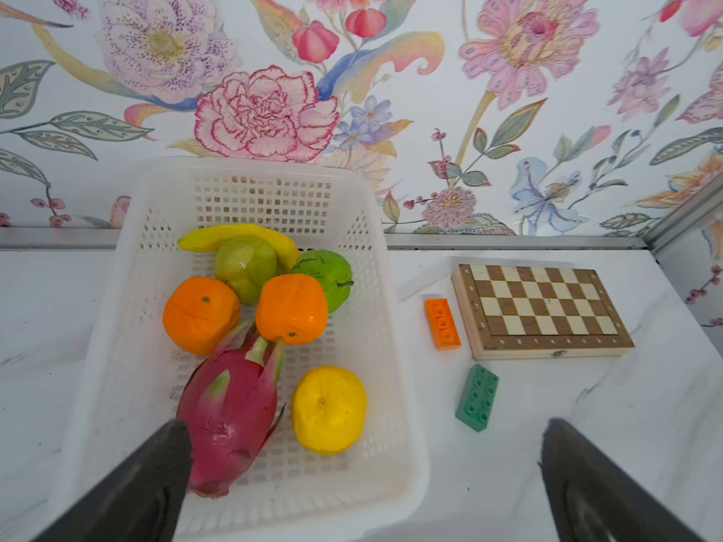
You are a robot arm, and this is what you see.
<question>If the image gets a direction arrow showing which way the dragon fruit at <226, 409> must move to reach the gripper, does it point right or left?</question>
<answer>right</answer>
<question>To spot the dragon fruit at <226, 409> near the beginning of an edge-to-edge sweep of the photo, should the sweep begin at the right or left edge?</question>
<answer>left</answer>
